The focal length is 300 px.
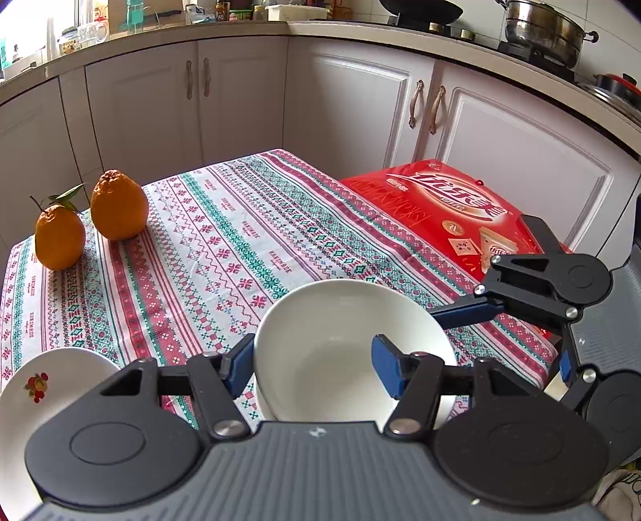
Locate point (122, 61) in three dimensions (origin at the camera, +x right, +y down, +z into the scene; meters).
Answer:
(-0.585, -0.626, 0.586)

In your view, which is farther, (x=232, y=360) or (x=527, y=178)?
(x=527, y=178)

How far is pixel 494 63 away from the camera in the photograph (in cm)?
45.3

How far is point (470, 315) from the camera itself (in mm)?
164

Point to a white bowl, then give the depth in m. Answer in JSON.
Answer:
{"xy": [345, 345], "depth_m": 0.184}

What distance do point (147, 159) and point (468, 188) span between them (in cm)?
98.6

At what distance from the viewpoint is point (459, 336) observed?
0.279 m

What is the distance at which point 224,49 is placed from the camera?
0.788 metres

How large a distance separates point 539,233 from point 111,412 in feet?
2.107

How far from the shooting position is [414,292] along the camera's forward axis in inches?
12.65

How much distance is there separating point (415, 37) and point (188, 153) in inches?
33.40

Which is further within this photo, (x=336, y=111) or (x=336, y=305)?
(x=336, y=111)

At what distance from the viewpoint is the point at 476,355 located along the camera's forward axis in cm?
26.5

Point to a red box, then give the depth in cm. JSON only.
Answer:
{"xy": [452, 213], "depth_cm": 47.8}

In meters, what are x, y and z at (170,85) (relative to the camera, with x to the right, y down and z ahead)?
(-0.481, -0.604, 0.759)

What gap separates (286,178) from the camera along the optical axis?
480mm

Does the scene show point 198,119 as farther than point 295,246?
Yes

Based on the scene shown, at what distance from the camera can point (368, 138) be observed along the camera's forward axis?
890 millimetres

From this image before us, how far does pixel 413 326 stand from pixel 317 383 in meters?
0.069
